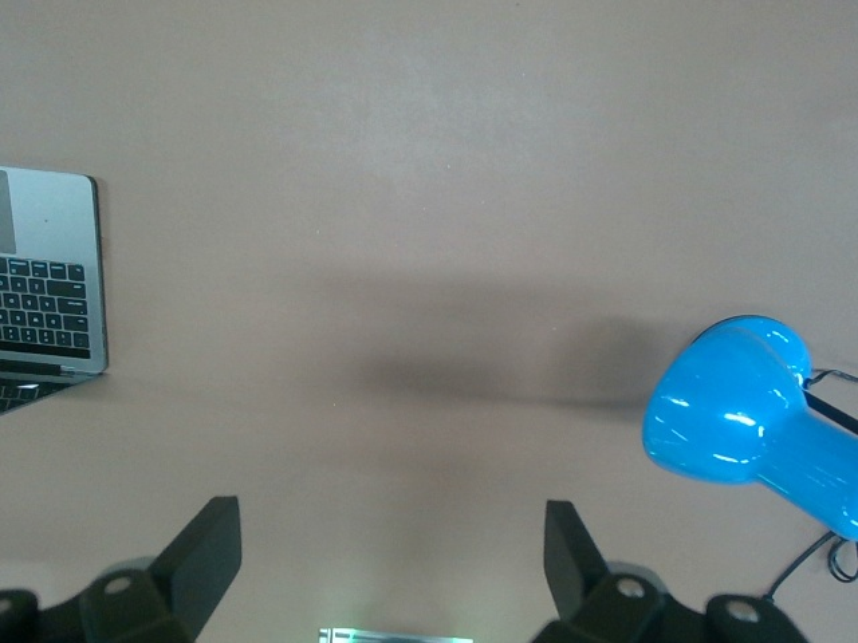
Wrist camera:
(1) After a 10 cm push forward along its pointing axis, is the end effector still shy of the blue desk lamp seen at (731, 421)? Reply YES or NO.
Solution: YES
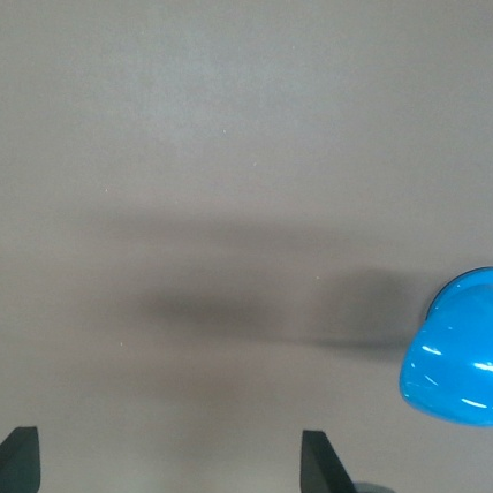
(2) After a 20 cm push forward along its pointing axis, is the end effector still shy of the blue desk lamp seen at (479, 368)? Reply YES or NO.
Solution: NO
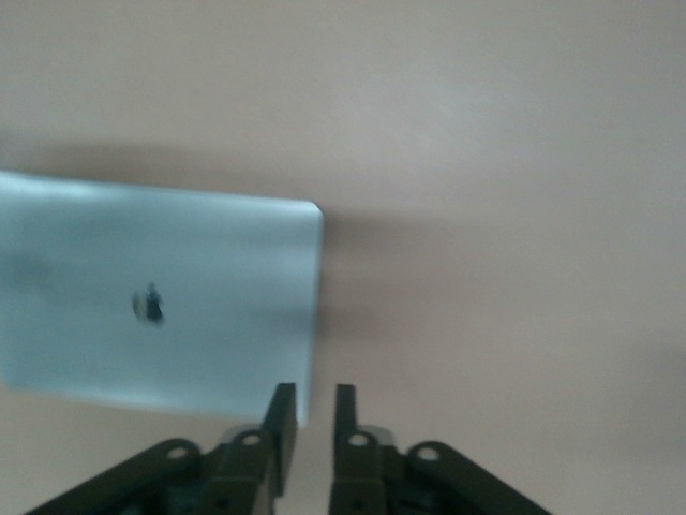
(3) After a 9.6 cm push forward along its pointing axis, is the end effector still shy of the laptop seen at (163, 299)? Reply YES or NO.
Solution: YES
